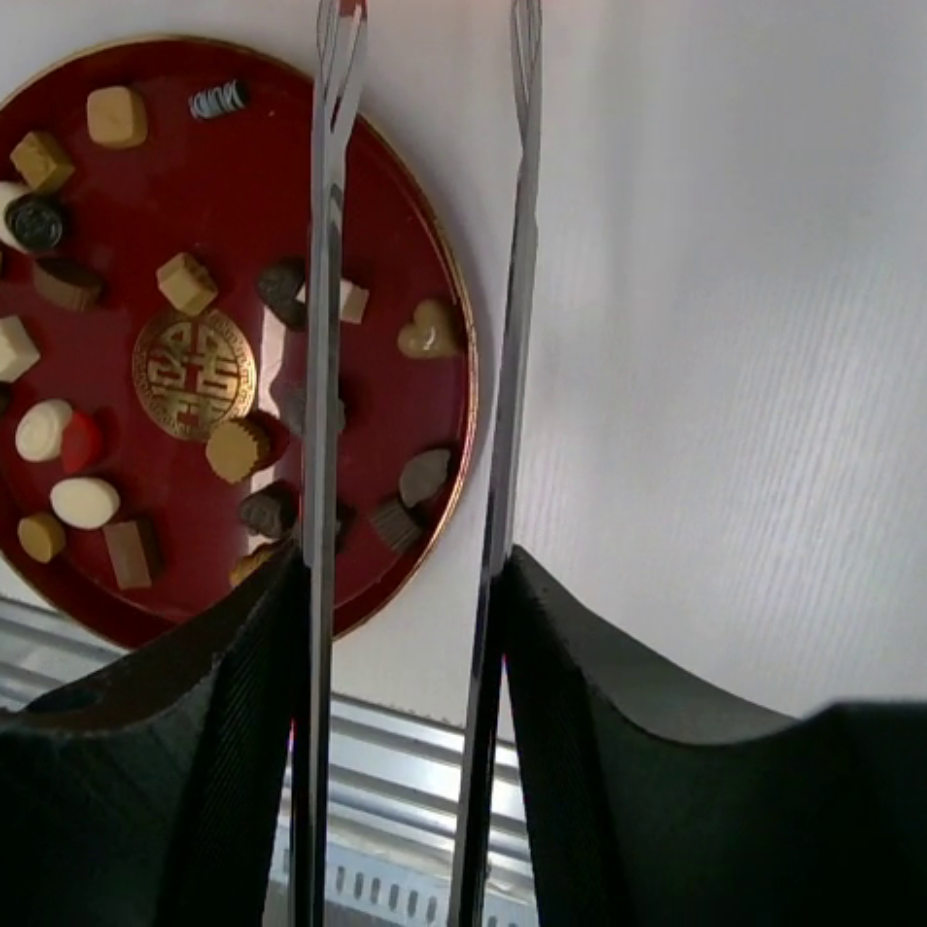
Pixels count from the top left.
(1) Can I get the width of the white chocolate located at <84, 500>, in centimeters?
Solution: 2.7 centimeters
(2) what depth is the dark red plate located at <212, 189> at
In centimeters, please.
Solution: 36.1 centimeters
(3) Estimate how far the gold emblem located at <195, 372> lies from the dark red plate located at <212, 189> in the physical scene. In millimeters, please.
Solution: 89 millimeters
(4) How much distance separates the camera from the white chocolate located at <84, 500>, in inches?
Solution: 15.7 inches
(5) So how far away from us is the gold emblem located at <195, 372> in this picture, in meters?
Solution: 0.383 meters
